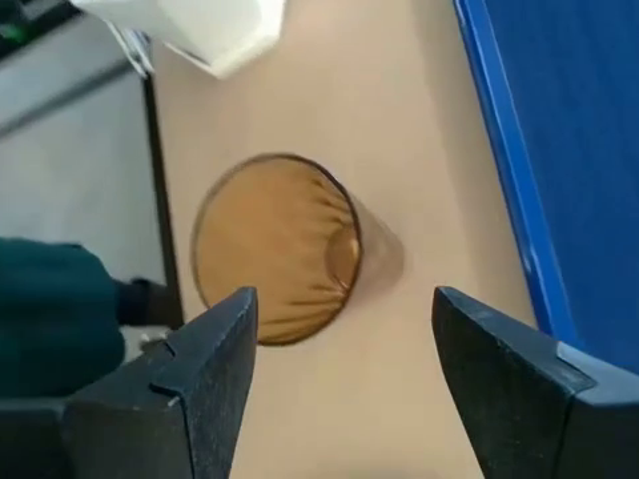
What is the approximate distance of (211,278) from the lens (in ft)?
0.726

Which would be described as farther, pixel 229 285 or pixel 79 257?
pixel 79 257

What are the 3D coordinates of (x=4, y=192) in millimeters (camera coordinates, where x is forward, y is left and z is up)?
(1850, 1365, 205)

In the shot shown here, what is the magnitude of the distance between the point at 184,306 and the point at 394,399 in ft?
0.714

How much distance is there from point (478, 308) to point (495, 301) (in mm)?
241

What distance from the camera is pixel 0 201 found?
1857 mm

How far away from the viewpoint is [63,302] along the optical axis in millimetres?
764

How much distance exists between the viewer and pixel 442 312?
0.332ft

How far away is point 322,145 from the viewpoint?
382mm

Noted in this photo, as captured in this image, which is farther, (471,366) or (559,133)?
(559,133)

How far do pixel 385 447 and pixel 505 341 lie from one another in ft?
0.963

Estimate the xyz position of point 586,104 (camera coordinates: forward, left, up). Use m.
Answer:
(0.303, -0.188, 0.095)

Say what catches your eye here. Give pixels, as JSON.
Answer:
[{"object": "cup", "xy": [278, 266]}]

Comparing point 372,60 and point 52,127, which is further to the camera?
point 52,127

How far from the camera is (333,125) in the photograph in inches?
14.94

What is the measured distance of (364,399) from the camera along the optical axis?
0.344m

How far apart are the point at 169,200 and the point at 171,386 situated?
41.1cm

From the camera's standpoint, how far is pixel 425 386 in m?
0.326
